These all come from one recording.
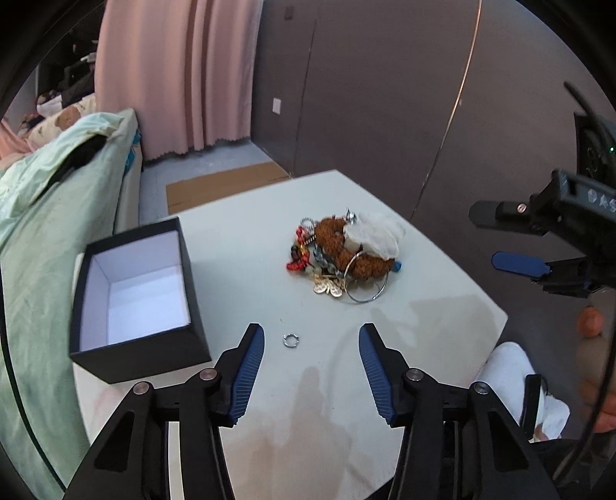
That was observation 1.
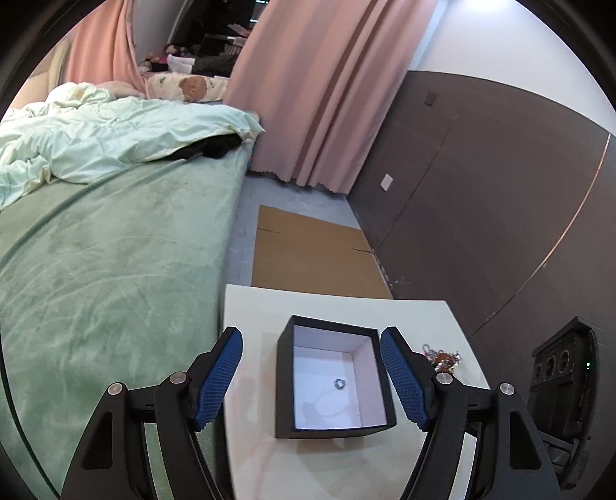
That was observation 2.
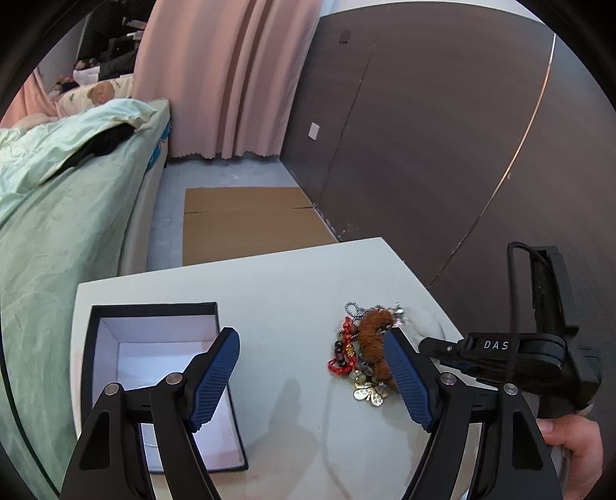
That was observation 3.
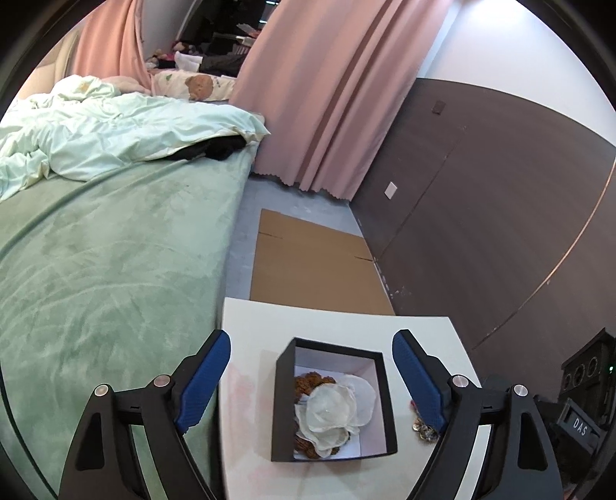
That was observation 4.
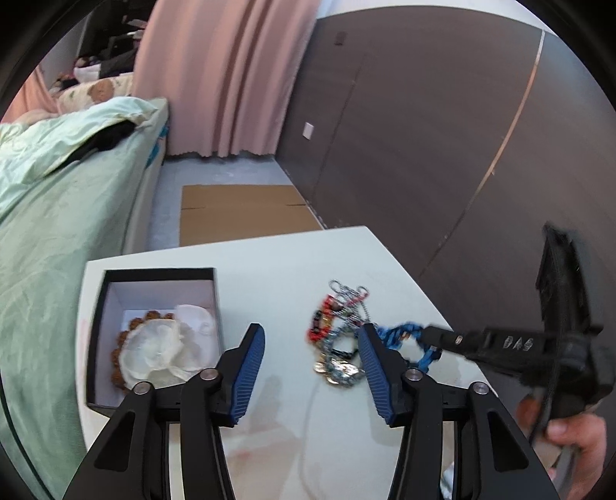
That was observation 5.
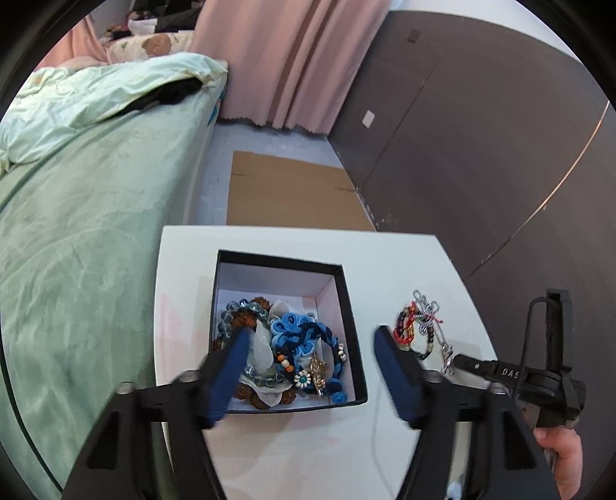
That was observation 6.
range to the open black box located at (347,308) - 183 millimeters
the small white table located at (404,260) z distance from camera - 329 millimeters
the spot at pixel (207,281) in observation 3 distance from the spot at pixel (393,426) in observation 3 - 236 millimeters
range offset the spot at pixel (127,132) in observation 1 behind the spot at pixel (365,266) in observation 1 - 470 millimeters
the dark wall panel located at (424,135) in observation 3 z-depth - 601 millimeters
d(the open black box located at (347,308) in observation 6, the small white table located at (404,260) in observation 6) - 187 millimeters
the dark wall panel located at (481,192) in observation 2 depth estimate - 699 millimeters
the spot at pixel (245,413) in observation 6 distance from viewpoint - 114 millimeters
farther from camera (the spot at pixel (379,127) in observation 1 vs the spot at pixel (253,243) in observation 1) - The spot at pixel (379,127) in observation 1
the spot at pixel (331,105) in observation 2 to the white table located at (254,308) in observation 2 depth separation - 928 millimeters
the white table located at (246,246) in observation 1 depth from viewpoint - 252 millimeters
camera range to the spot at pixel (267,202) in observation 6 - 973 millimeters
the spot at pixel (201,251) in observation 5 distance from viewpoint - 268 millimeters
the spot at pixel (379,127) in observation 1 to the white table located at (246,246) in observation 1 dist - 660 millimeters
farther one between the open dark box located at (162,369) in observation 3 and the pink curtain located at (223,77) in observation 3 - The pink curtain
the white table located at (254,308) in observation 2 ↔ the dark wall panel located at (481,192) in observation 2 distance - 899 millimeters
